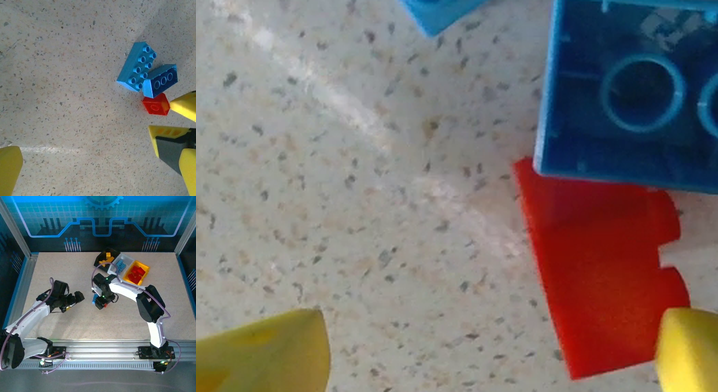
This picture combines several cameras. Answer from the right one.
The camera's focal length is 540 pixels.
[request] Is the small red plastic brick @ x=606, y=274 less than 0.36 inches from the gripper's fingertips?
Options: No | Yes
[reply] No
